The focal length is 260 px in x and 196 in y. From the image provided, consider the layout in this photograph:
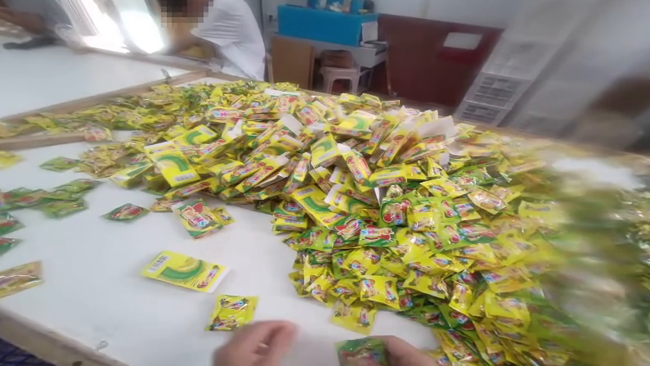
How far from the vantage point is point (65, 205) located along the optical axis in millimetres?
525

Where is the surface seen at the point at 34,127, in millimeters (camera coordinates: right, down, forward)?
(-816, -205, 765)

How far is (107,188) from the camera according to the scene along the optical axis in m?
0.570

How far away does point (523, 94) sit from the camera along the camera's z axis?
230.0 cm

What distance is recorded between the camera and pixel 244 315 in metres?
0.362

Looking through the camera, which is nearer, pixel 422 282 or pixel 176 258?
pixel 422 282

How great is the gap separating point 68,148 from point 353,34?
263.2cm

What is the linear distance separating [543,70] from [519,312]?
2.642 m

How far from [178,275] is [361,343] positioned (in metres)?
0.297

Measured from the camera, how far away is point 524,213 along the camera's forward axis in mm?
428

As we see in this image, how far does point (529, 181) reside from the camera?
19.40 inches

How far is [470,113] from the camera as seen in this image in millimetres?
2563

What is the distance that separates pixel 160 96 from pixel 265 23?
299.6cm

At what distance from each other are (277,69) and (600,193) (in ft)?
9.976

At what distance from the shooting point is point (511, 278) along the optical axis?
364mm

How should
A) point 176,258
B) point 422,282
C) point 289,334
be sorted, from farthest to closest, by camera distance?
point 176,258, point 422,282, point 289,334

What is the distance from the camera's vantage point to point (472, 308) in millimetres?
352

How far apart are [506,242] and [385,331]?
10.30 inches

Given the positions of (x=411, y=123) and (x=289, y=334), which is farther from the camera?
(x=411, y=123)

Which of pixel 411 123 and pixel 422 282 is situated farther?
pixel 411 123

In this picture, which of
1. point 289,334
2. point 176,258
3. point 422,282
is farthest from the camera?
point 176,258

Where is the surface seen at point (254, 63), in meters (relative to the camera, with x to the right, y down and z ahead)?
(-0.436, -0.991, 1.704)

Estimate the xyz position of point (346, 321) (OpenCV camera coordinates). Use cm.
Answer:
(3.2, 27.7, 36.7)
